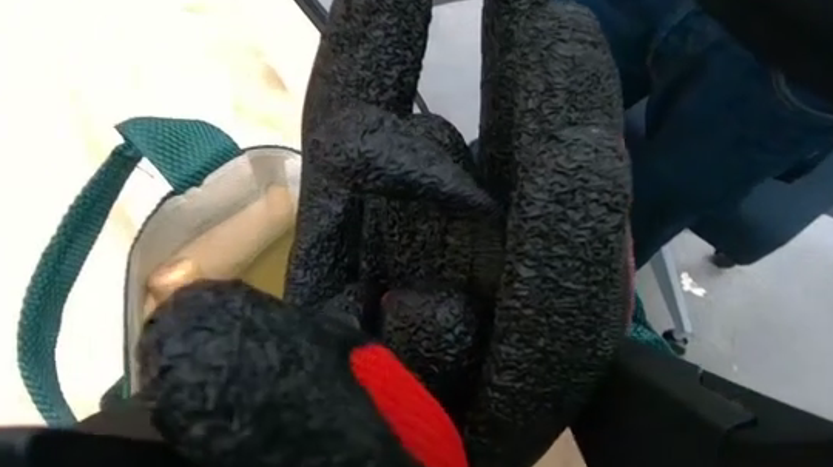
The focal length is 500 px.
gripper to the gardening bag at [216, 198] move?? left right up down fwd back
Report lengths in cm. -> 6 centimetres left, 2 centimetres up, 6 centimetres forward.
